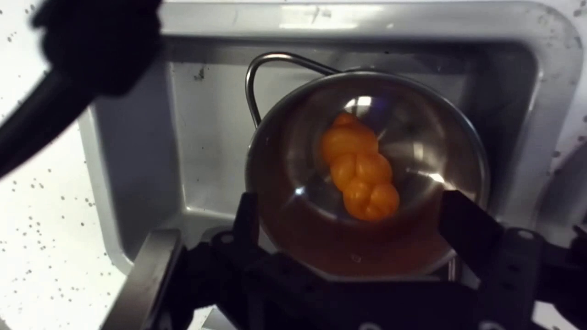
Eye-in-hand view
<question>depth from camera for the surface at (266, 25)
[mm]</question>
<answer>Close to 158 mm.</answer>
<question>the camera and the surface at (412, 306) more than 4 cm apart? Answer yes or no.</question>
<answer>Yes.</answer>
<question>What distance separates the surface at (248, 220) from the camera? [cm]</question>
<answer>Its depth is about 13 cm.</answer>
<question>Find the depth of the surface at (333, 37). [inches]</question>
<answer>6 in or so.</answer>
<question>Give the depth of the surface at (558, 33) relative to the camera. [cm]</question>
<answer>I'd say 13 cm.</answer>
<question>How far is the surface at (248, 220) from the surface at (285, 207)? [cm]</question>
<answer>10 cm</answer>
